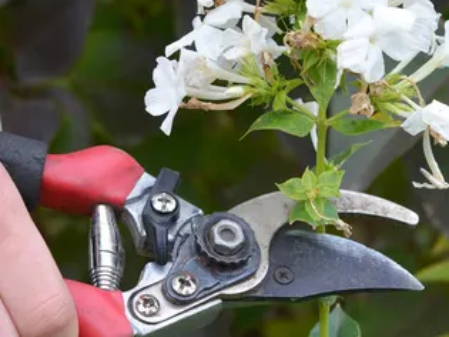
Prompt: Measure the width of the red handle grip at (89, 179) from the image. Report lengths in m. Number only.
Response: 0.021

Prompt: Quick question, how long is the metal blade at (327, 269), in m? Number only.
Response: 0.051

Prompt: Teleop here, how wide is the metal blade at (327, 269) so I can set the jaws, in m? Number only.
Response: 0.020

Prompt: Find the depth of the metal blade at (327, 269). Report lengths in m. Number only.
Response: 0.572

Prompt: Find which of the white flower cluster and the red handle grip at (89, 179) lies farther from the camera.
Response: red handle grip

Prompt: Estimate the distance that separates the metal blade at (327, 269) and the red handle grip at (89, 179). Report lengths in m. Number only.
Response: 0.090

